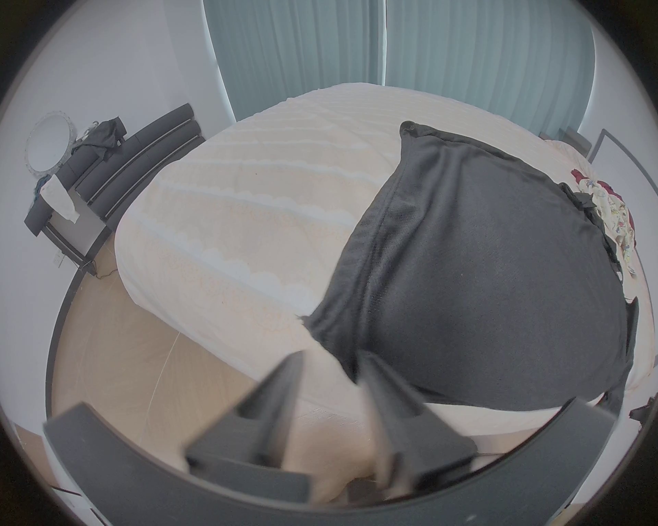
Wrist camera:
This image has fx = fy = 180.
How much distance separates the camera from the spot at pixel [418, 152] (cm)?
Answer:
Approximately 20cm.
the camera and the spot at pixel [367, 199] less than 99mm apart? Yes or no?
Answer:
No.
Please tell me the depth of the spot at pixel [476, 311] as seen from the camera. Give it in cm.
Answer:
Estimated at 9cm.
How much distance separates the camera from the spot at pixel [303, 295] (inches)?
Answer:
Its depth is about 4in.
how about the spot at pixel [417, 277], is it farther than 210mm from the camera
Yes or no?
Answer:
No.
